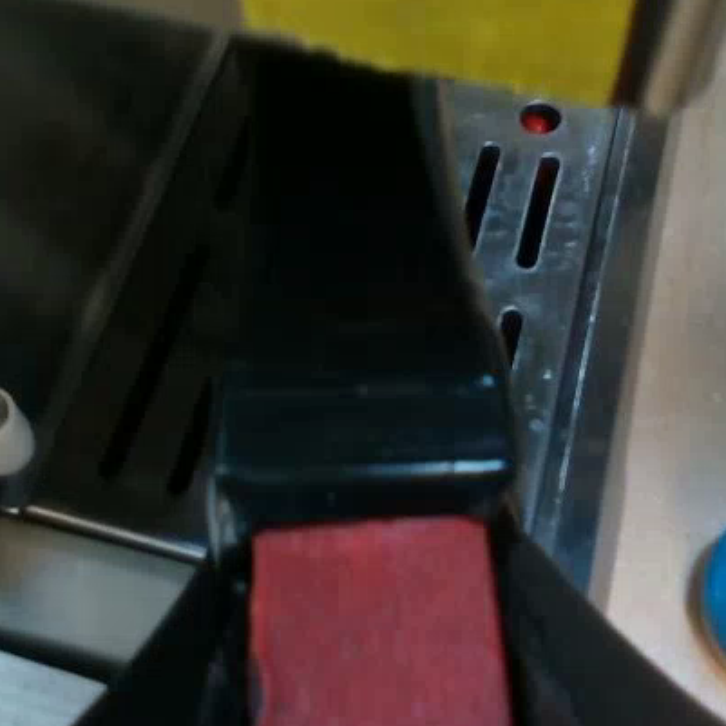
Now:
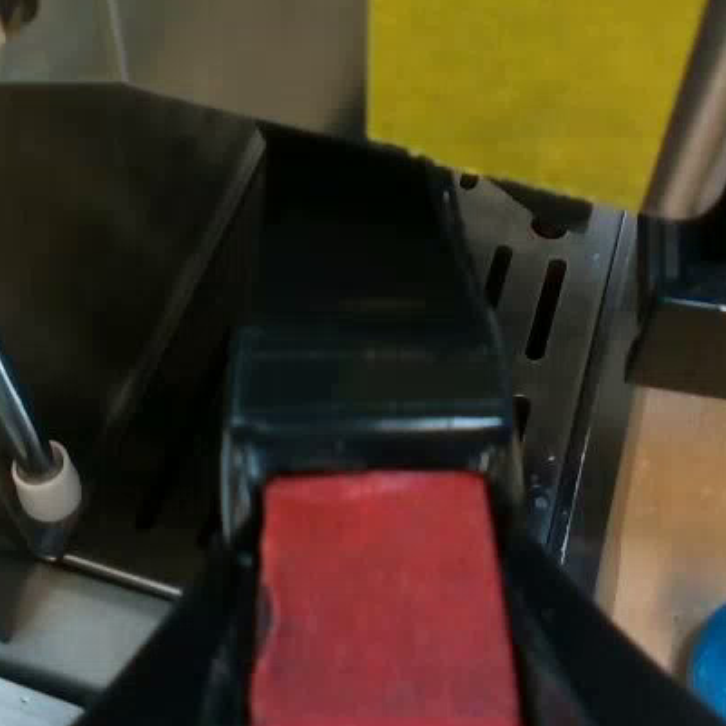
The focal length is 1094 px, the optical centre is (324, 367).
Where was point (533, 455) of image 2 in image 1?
[528, 375]
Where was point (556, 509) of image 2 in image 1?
[554, 431]
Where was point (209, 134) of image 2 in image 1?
[160, 37]
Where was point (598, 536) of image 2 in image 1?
[601, 457]
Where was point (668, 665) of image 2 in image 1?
[679, 592]
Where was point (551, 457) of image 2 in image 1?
[547, 374]
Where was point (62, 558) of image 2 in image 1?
[25, 510]
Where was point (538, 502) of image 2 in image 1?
[533, 424]
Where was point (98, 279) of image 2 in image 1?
[39, 206]
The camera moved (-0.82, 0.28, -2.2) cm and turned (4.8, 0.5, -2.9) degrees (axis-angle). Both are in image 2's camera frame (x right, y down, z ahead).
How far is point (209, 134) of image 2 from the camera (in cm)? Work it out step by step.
Match in image 1: (160, 37)
Lens distortion: small
Corrected for the turn = (160, 37) rotated by (-4.8, -0.5, 2.9) degrees = (168, 126)
Disparity in x = 168 - 209 = -41 px
Pixels from centre = 168 - 324 = -156 px
Depth = (focal length × move right - pixels from centre × move ahead) / disparity = (1094 × (-0.82) - (-156) × (-2.2)) / (-41) = (-897.08 - 343.2) / (-41) = -1240.28 / (-41) = 30.3 cm
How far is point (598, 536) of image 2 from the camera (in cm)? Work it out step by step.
Match in image 1: (601, 457)
Lens distortion: small
Corrected for the turn = (601, 457) rotated by (-4.8, -0.5, 2.9) degrees = (587, 564)
Disparity in y = 564 - 536 = 28 px
Pixels from centre = 564 - 367 = 197 px
Depth = (focal length × move down - pixels from centre × move ahead) / disparity = (1094 × 0.28 - 197 × (-2.2)) / 28 = (306.32 - (-433.4)) / 28 = 739.72 / 28 = 26.4 cm
